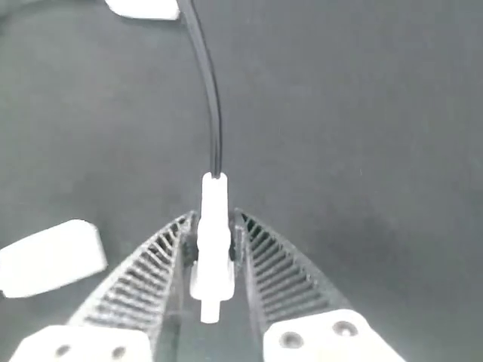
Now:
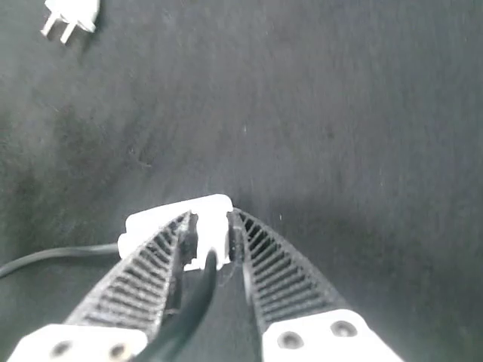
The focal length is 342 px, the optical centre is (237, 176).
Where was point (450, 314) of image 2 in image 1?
hidden
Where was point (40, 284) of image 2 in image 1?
out of view
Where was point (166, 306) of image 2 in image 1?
on the gripper
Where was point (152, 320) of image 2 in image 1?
on the gripper
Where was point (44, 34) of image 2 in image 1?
out of view
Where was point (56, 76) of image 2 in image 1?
out of view
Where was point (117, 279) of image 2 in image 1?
on the gripper
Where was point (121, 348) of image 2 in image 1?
on the gripper
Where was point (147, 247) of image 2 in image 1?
on the gripper
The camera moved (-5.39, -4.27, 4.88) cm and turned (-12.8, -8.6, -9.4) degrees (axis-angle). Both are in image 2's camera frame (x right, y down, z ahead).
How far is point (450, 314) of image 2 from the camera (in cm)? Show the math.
Match in image 1: hidden, so can't triangulate
Depth ~ 14.9 cm
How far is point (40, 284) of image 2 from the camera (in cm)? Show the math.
Match in image 1: out of view, so can't triangulate
Depth ~ 18.0 cm
